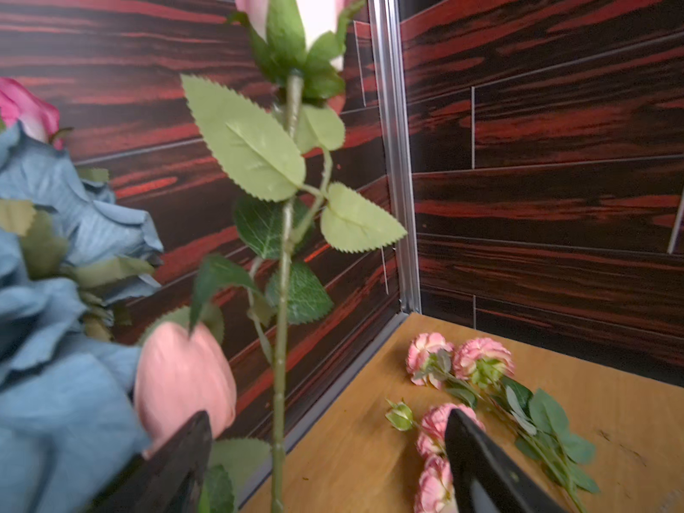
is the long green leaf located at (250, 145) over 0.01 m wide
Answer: Yes.
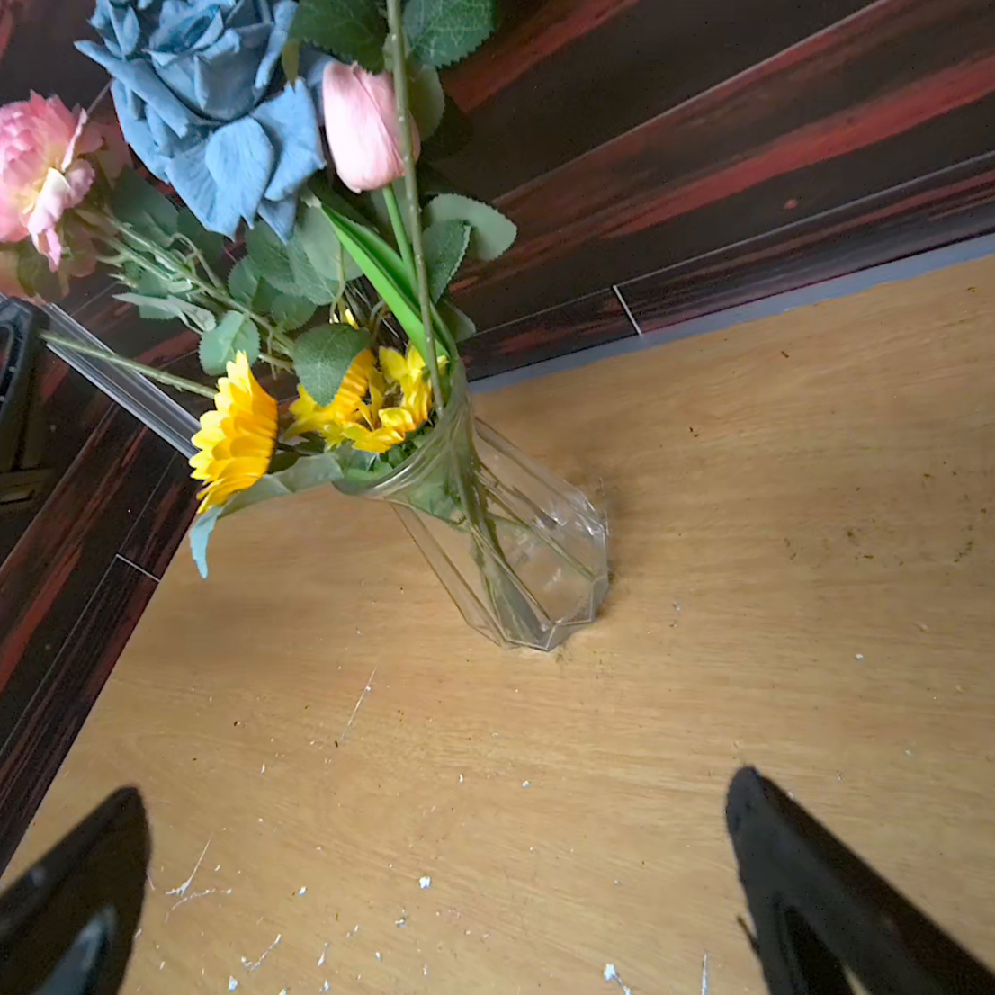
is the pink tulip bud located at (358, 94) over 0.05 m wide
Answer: No.
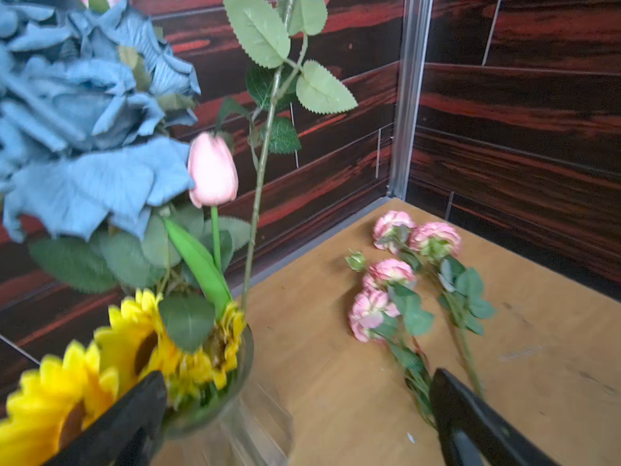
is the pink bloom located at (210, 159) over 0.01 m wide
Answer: Yes.
